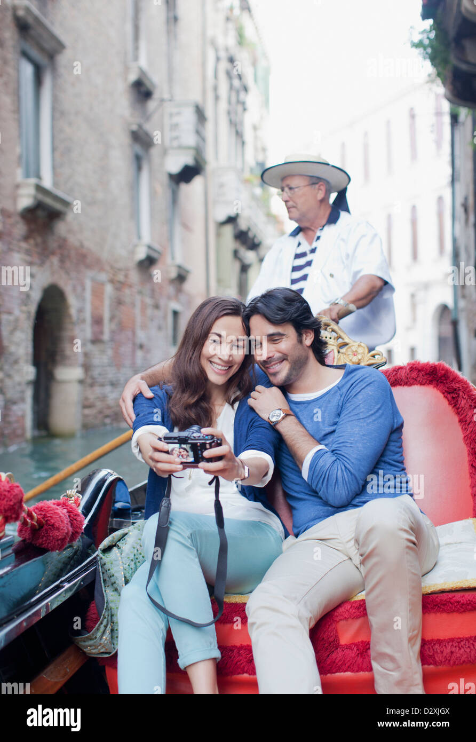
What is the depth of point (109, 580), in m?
1.85
